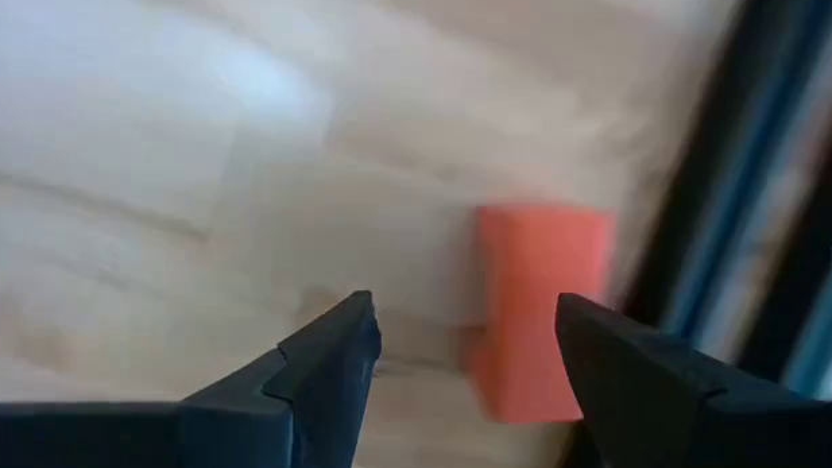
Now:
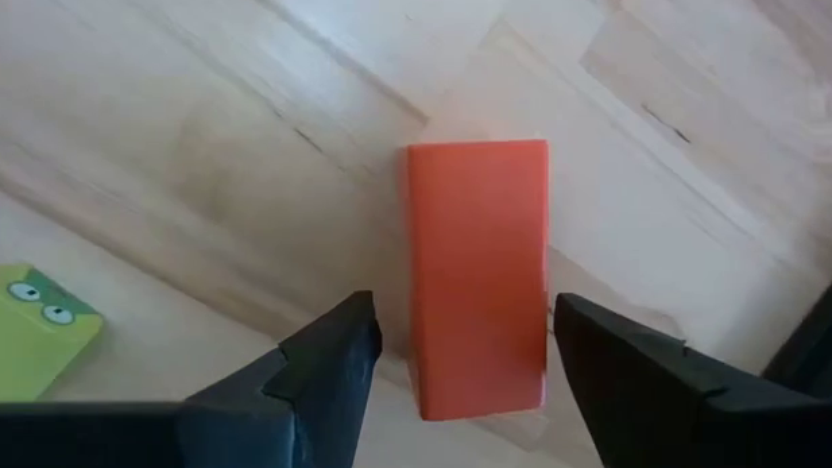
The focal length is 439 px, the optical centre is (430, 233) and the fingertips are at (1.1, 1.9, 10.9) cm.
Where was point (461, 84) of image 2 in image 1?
[225, 193]
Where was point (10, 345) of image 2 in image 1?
out of view
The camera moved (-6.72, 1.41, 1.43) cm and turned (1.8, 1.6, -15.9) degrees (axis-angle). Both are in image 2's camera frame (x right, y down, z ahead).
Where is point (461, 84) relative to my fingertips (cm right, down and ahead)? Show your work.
Same point in image 1: (225, 193)
Lens distortion: small
With the camera's turn undone = (225, 193) rotated by (-1.8, -1.6, 15.9) degrees = (228, 150)
Disparity in x = 228 − 461 = -233 px
Pixels from centre = 228 − 430 = -202 px
Depth = (focal length × move right − pixels from centre × move ahead) / disparity = (439 × (-6.72) − (-202) × 1.43) / (-233) = (-2950.08 − (-288.86)) / (-233) = -2661.22 / (-233) = 11.4 cm
Right of the camera = (x − centre x) × depth / focal length = (461 − 430) × 11.4 / 439 = 0.8 cm
Down from the camera = (y − centre y) × depth / focal length = (84 − 233) × 11.4 / 439 = -3.9 cm
From the fingertips = (right, down, depth) − fingertips = (0.8, -3.9, 11.4) − (1.1, 1.9, 10.9) = (-0.3, -5.8, 0.5) cm
Would closing now pinch that exact spot? no
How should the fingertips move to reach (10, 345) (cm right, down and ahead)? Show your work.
Same point in image 1: out of view, so can't triangulate
Estimated depth ≈ 9.5 cm
Right of the camera ≈ -9.3 cm
Down from the camera ≈ 2.5 cm
From the fingertips = (right, down, depth) − fingertips = (-9.3, 2.5, 9.5) − (1.1, 1.9, 10.9) = (-10.4, 0.6, -1.4) cm
Would closing now pinch that exact spot? no
